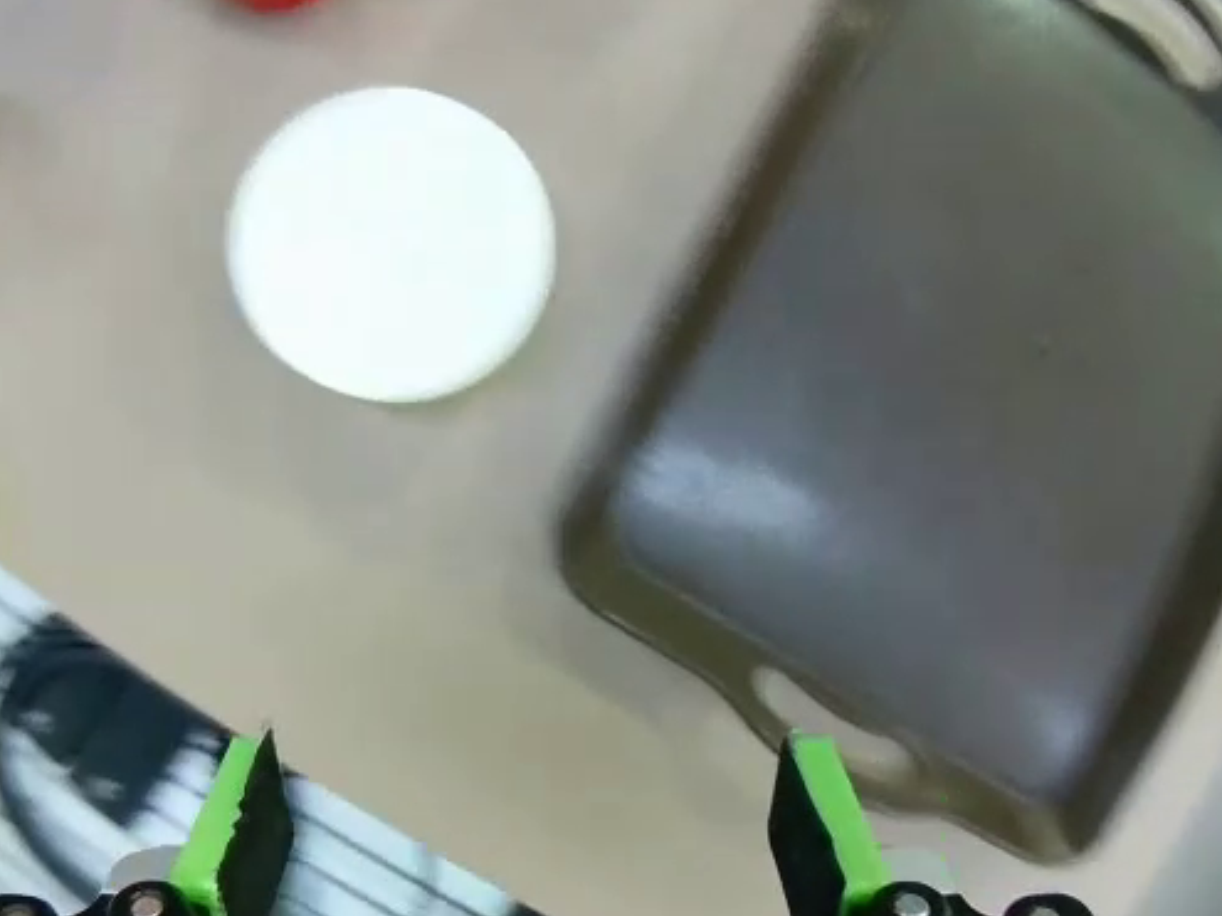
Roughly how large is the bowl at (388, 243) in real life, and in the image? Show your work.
Actual span ≈ 11.6 cm
Edges: (304, 377), (479, 114)
Span in the image = √((479 - 304)² + (377 - 114)²) = 316 px
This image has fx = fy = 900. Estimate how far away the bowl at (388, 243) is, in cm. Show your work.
Distance from the camera = focal length · actual span / span in the image = 900 · 11.6 / 316 = 33.0 cm
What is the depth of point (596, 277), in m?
0.355
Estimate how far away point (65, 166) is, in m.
0.367
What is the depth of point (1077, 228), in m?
0.332
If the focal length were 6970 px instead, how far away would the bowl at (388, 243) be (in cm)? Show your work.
Distance from the camera = focal length · actual span / span in the image = 6970 · 11.6 / 316 = 255.9 cm
